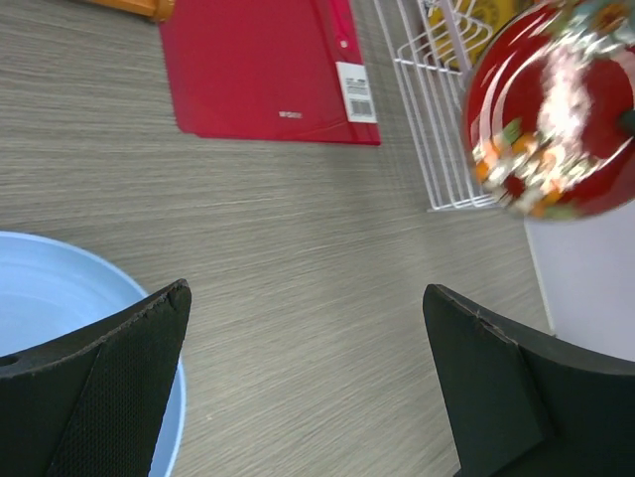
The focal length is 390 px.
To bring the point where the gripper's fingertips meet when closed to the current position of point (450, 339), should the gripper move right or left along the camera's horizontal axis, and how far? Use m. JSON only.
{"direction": "right", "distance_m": 0.045}

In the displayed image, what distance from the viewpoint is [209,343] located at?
0.29m

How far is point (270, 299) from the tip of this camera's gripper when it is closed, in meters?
0.19

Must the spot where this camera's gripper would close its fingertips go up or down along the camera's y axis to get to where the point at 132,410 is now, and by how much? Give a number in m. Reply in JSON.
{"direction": "down", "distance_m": 0.026}

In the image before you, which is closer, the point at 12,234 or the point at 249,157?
the point at 12,234

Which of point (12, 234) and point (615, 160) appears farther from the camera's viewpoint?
point (615, 160)

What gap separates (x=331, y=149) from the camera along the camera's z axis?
0.41 m

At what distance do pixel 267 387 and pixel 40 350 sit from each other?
24.8cm

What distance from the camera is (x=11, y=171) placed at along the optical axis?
23.1 cm

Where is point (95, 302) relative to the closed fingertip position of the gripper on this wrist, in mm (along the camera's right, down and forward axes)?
(-131, 19, 84)

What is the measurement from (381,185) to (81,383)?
0.40 meters

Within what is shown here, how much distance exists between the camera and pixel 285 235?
352 mm

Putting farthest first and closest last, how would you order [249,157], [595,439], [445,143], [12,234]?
[445,143] → [249,157] → [12,234] → [595,439]

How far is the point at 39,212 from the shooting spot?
236mm

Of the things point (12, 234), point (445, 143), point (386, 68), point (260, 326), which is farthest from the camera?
point (445, 143)

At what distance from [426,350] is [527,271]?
325 mm

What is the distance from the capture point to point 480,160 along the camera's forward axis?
29.0 cm

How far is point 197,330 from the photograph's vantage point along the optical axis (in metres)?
0.28

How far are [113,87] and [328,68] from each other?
22.8 centimetres

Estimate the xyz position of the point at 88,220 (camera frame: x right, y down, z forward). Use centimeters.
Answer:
(-15.0, -1.3, 25.2)

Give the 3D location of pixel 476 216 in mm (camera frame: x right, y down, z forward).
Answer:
(239, -37, 586)

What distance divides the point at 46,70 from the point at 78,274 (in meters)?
0.14

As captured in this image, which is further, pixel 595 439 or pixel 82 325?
pixel 82 325

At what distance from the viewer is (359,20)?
48.1cm

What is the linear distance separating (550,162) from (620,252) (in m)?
0.52

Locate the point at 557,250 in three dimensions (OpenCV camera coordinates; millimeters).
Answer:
(459, 20, 743)

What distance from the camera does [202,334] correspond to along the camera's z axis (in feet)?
0.94
